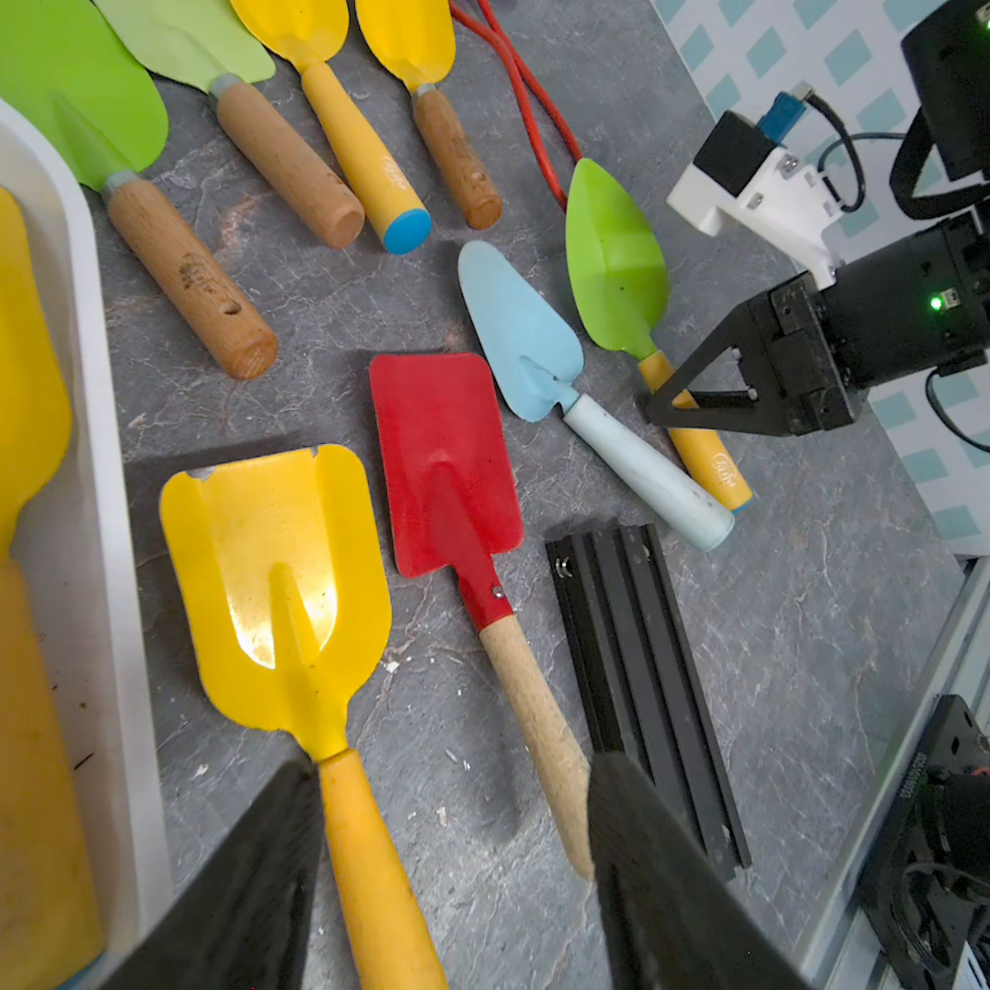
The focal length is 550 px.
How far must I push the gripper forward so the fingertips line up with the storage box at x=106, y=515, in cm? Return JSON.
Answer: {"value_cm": 5.0}
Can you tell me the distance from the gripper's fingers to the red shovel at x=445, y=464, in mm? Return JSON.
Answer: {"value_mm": 165}
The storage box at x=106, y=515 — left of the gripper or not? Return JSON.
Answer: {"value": true}
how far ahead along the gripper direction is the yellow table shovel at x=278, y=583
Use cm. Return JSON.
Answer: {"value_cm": 9.4}
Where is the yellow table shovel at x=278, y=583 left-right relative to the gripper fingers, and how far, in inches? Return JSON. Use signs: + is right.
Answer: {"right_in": -2.3}
